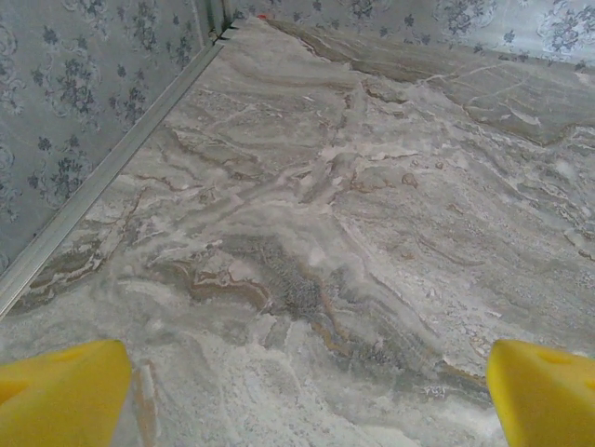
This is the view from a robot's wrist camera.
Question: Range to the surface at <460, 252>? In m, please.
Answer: Approximately 0.266 m.

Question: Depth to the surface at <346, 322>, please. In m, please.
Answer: Approximately 0.235 m.

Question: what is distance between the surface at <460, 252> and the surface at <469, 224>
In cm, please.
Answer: Approximately 2.9 cm.

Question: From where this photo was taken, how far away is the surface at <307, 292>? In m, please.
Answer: Approximately 0.247 m.

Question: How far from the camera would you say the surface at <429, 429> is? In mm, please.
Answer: Approximately 200 mm.

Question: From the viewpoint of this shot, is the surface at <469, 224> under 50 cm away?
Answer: Yep.

